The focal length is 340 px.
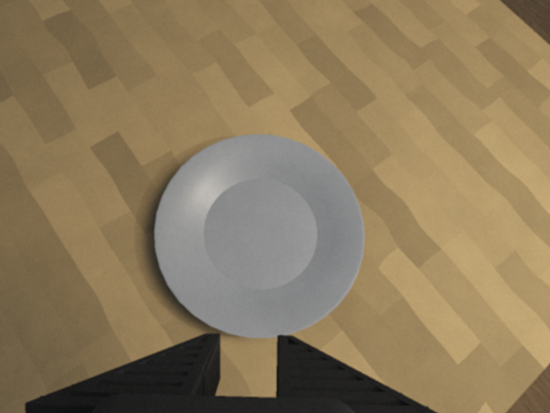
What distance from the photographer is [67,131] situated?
375 mm

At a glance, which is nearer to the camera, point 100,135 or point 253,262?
point 253,262

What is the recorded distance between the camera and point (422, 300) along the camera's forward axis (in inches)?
13.87

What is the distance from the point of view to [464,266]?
36.9 cm

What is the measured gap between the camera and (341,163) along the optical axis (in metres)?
0.395

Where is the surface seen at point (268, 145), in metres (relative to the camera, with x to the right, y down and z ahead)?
(-0.007, -0.067, 0.372)

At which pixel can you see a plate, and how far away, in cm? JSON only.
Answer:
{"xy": [259, 236], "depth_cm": 35.4}

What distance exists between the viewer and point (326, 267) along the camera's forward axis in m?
0.343

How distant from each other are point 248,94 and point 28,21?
28.3 centimetres

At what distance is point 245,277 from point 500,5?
0.542m

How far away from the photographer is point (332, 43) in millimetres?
451

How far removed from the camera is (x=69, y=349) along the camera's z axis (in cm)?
30.7

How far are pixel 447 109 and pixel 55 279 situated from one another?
18.97 inches

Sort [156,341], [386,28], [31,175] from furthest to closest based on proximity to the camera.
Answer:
[386,28], [31,175], [156,341]

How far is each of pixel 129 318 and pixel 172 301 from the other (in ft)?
0.134

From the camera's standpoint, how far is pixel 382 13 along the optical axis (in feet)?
1.566

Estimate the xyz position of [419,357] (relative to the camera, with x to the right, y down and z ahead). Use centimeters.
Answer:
(14.1, 14.7, 33.4)

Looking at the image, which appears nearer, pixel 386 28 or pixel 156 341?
pixel 156 341
